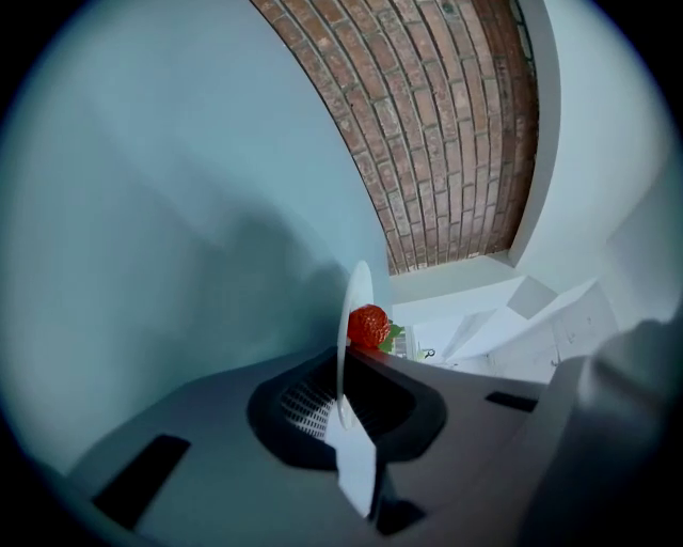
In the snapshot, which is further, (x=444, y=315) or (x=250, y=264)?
(x=444, y=315)

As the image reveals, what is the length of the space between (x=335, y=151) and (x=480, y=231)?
74.0 centimetres

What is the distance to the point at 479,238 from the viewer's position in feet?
2.113

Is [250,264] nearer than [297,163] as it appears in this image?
Yes

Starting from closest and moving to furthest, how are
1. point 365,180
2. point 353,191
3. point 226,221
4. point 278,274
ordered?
1. point 226,221
2. point 278,274
3. point 353,191
4. point 365,180

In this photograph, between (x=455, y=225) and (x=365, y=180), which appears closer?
(x=365, y=180)

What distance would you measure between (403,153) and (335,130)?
21.6 centimetres

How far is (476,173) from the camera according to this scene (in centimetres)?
41.3

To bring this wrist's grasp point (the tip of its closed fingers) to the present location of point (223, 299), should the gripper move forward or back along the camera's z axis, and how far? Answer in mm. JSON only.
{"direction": "back", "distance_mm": 37}

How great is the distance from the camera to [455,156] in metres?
0.387

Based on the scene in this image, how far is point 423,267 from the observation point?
0.863 m

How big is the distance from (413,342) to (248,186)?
1.403 meters

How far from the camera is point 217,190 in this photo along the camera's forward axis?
76 millimetres

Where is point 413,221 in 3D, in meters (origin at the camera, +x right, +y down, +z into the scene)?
(0.299, -0.205, 0.619)

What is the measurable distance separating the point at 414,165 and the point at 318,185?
0.421m

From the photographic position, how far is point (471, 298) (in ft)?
2.481

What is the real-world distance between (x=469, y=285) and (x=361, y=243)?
730 millimetres

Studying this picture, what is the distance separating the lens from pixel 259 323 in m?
0.090

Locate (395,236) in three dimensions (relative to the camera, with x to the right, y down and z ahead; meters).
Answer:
(0.242, -0.154, 0.692)

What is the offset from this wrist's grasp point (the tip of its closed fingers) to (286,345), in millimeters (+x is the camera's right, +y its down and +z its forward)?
(-47, -1, -5)

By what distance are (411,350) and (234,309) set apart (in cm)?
137.2

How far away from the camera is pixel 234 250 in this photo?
83 millimetres

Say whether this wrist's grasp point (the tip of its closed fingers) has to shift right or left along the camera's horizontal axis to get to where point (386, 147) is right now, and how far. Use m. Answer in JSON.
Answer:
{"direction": "right", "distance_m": 0.128}

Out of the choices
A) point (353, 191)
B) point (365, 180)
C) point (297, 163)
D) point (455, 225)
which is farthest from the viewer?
point (455, 225)

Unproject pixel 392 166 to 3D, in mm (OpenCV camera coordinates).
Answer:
(162, -335, 449)

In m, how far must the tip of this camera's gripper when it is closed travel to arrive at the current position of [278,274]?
0.074

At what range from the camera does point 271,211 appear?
11.6 centimetres
